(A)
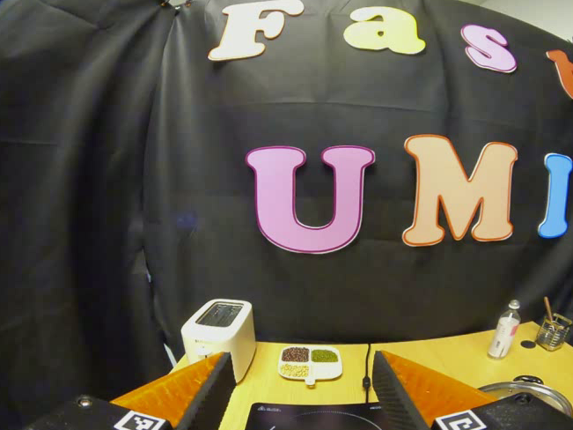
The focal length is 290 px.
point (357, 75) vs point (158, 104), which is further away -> That's point (158, 104).
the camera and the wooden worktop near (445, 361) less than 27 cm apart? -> No.
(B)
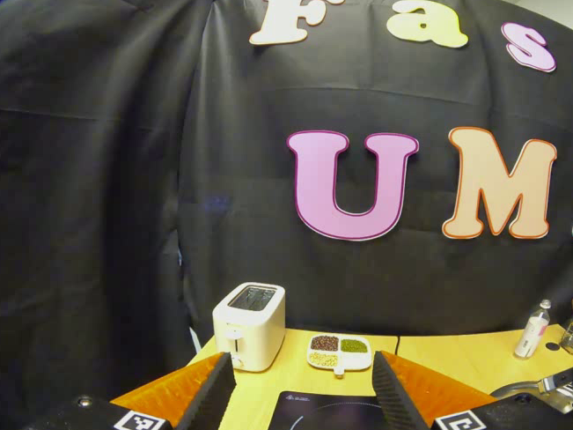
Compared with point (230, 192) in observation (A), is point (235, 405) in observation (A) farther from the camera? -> No.
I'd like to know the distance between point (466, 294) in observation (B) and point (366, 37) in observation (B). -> Straight line: 84.0 cm.
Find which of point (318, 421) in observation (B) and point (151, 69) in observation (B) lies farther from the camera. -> That's point (151, 69) in observation (B).
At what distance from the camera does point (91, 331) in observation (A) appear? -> Approximately 51.7 cm.
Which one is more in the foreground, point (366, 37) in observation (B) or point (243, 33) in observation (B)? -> Point (366, 37) in observation (B) is nearer.
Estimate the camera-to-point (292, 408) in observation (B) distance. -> The camera is 39.7 cm from point (292, 408) in observation (B).
